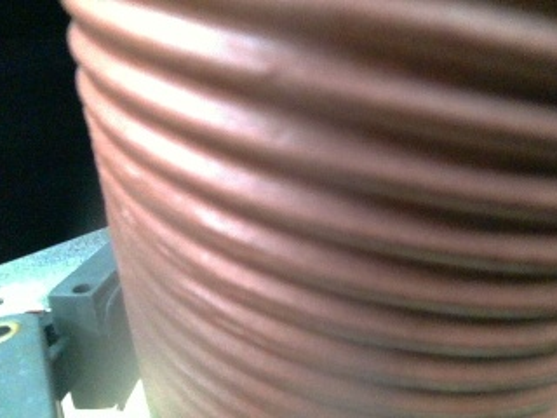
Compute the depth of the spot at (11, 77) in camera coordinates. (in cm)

98.7

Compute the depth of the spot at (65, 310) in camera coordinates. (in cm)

7.7

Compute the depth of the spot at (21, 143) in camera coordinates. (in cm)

104.9

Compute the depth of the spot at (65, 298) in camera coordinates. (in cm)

7.6

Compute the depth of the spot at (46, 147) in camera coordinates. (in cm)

108.7

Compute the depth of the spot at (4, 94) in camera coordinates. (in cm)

98.9

